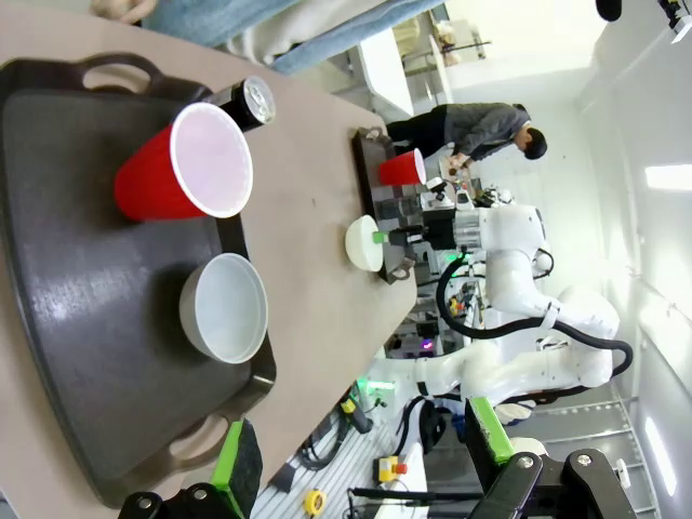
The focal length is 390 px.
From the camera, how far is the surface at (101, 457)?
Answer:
Roughly 279 mm.
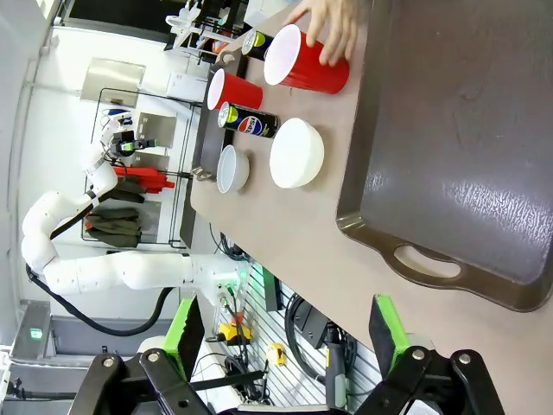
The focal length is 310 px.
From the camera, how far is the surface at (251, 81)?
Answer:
Roughly 758 mm.
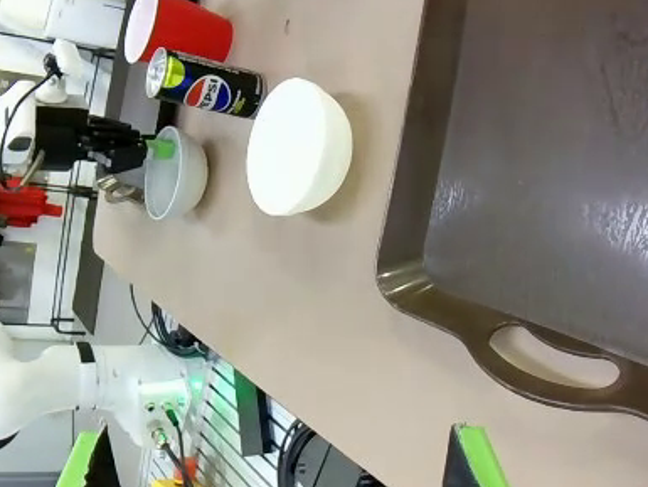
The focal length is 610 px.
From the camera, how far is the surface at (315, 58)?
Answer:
Roughly 552 mm.
